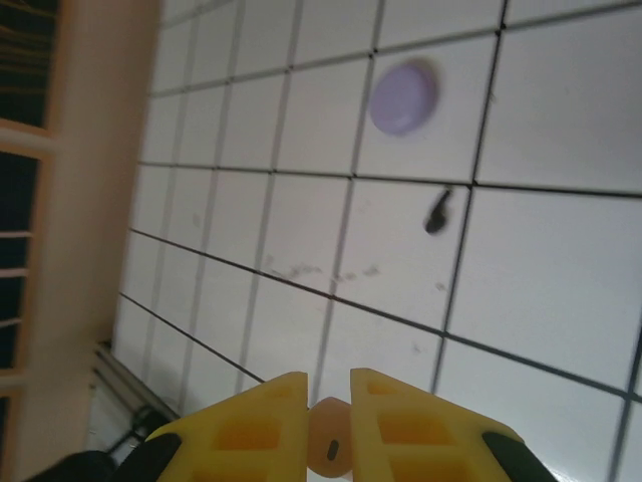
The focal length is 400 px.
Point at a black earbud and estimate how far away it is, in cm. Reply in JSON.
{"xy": [438, 211], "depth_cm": 27.1}
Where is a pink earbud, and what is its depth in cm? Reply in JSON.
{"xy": [330, 450], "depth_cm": 9.0}
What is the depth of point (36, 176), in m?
0.557
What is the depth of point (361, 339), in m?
0.307
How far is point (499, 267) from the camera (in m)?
0.243
